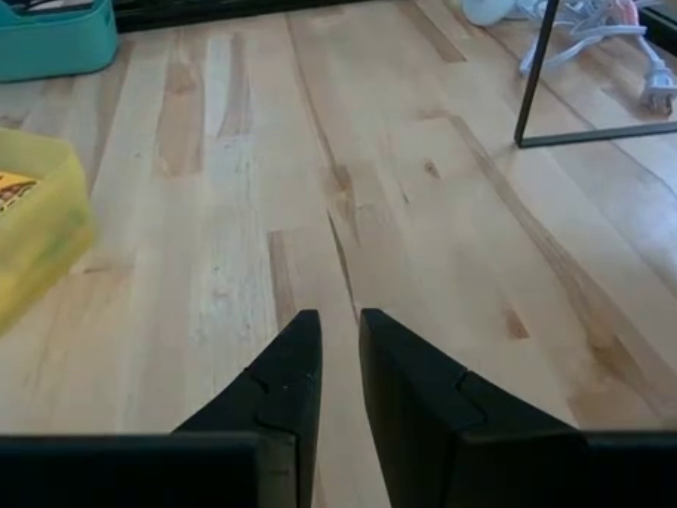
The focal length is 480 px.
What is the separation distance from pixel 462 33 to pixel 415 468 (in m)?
0.554

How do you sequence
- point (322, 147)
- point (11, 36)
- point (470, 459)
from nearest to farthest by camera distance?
point (470, 459), point (322, 147), point (11, 36)

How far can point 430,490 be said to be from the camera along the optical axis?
69mm

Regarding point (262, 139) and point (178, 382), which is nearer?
point (178, 382)

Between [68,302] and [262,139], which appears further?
[262,139]

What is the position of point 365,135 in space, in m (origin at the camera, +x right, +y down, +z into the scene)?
(0.021, -0.098, 0.404)

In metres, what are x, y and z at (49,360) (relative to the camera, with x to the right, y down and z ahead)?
(-0.161, 0.059, 0.256)

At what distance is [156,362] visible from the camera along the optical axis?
10.03 inches

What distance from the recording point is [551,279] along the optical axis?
0.290 metres

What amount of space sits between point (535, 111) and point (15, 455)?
0.451 meters

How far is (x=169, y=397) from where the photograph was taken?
240 mm

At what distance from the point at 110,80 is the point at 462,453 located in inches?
21.66

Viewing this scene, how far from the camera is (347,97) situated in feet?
1.473

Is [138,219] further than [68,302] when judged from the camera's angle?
Yes

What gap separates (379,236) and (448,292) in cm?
6.0

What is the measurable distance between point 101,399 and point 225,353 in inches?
2.64

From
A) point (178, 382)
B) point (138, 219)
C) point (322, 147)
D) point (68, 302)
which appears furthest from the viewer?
point (322, 147)

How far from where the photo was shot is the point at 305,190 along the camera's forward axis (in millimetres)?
355

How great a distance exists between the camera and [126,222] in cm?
33.5

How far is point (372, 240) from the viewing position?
1.039 feet

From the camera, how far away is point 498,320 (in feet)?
0.887

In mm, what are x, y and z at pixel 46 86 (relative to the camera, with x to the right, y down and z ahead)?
(-314, -181, 496)

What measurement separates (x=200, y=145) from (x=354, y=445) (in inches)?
11.11
